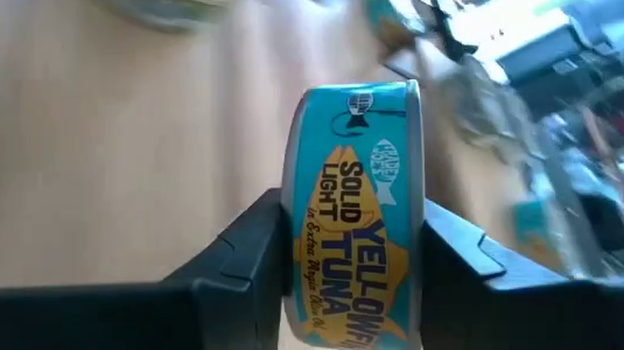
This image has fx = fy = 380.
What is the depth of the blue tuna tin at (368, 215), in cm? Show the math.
Physical span ~ 2.9 cm
Endpoints: (287, 215), (421, 215)
Span in the image = 421 - 287 = 134 px
Depth = focal length * physical span / span in the image = 380 * 2.9 / 134 = 8.2 cm
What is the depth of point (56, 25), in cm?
16.6
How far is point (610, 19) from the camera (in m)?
2.902
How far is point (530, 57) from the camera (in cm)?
329.5
